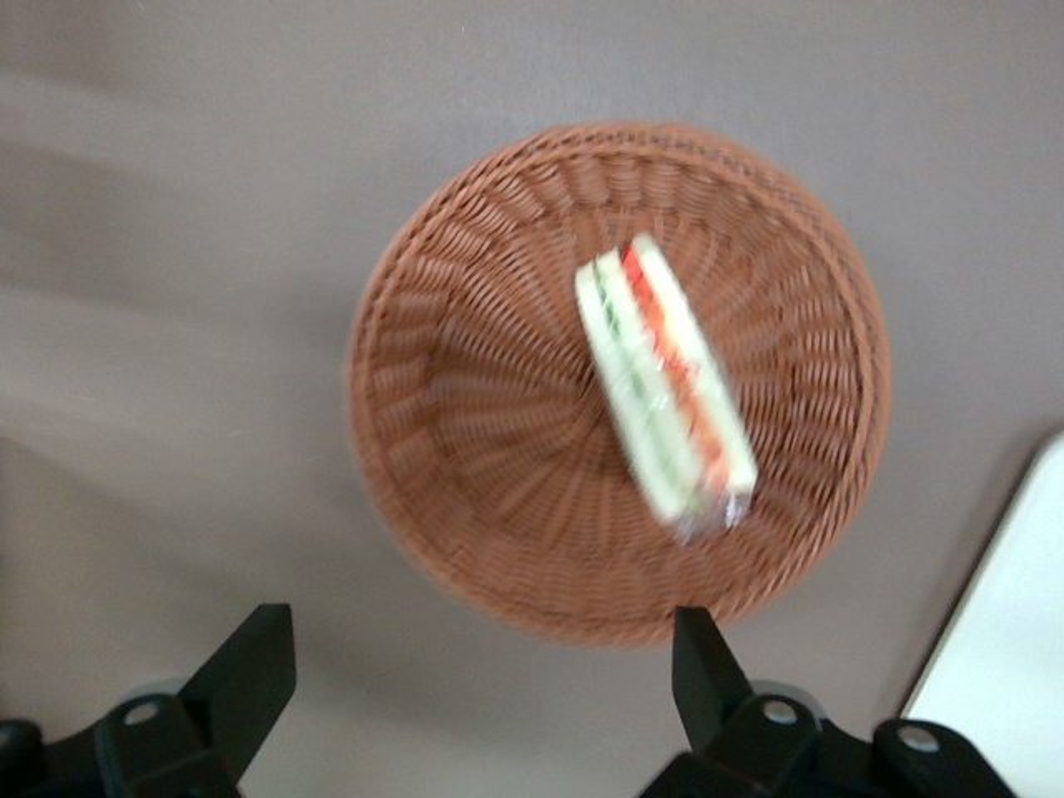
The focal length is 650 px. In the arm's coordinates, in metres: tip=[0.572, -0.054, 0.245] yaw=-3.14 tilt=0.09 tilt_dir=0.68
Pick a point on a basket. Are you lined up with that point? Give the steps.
Basket: pixel (492, 461)
Where the gripper would land: (542, 406)
Gap right in the image ≈ -0.031 m
Gap up in the image ≈ -0.035 m
Image right, in the arm's axes = (cos(yaw), sin(yaw)) = (cos(-3.14), sin(-3.14)) = (-1.000, -0.002)
Image up, in the arm's axes = (-sin(yaw), cos(yaw)) = (0.002, -1.000)
Move = gap right · image right + gap up · image up = -0.031 · (-1.000, -0.002) + (-0.035) · (0.002, -1.000) = (0.031, 0.035) m
Goal = tip + move = (0.572, -0.054) + (0.031, 0.035) = (0.603, -0.019) m
Distance to move = √(0.031² + 0.035²) = 0.047 m
Lined up (within 0.02 m)? 0.047 ≥ 0.02, so no
